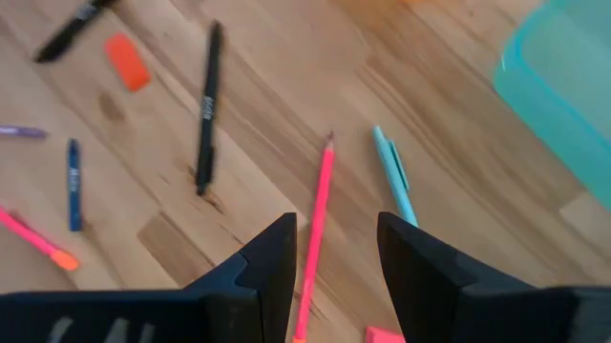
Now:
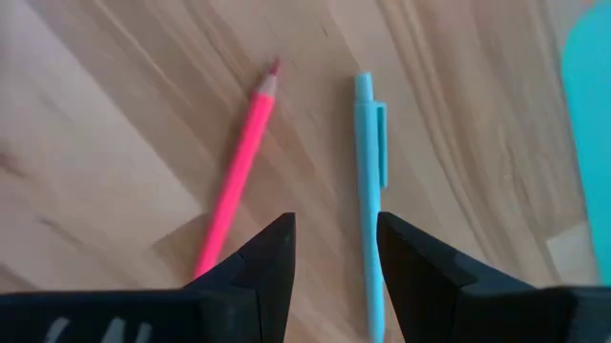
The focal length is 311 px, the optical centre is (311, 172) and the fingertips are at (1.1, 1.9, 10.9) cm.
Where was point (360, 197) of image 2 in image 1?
[395, 201]
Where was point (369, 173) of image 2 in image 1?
[395, 183]
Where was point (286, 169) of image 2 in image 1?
[349, 189]
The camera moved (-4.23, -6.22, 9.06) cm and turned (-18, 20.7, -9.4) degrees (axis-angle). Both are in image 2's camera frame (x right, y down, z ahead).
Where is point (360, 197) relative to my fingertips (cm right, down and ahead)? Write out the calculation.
In image 1: (395, 201)
Lens distortion: small
Corrected for the turn = (395, 201) rotated by (18, -20.7, 9.4) degrees = (283, 106)
Parallax in y = 106 - 197 = -91 px
Pixels from centre = 106 - 172 = -66 px
Depth = (focal length * move down - pixels from centre * move ahead) / parallax = (311 * (-6.22) - (-66) * 9.06) / (-91) = (-1934.42 - (-597.96)) / (-91) = -1336.46 / (-91) = 14.7 cm
Right of the camera = (x - centre x) * depth / focal length = (360 - 311) * 14.7 / 311 = 2.3 cm
Down from the camera = (y - centre y) * depth / focal length = (197 - 172) * 14.7 / 311 = 1.2 cm
From the fingertips = (right, down, depth) - fingertips = (2.3, 1.2, 14.7) - (1.1, 1.9, 10.9) = (1.2, -0.7, 3.8) cm
Between the fingers? no
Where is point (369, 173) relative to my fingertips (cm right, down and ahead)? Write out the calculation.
In image 1: (395, 183)
Lens distortion: small
Corrected for the turn = (395, 183) rotated by (18, -20.7, 9.4) degrees = (286, 88)
Parallax in y = 88 - 173 = -85 px
Pixels from centre = 88 - 172 = -84 px
Depth = (focal length * move down - pixels from centre * move ahead) / parallax = (311 * (-6.22) - (-84) * 9.06) / (-85) = (-1934.42 - (-761.04)) / (-85) = -1173.38 / (-85) = 13.8 cm
Right of the camera = (x - centre x) * depth / focal length = (369 - 311) * 13.8 / 311 = 2.6 cm
Down from the camera = (y - centre y) * depth / focal length = (173 - 172) * 13.8 / 311 = 0.0 cm
From the fingertips = (right, down, depth) - fingertips = (2.6, 0.0, 13.8) - (1.1, 1.9, 10.9) = (1.5, -1.9, 2.9) cm
Between the fingers? no
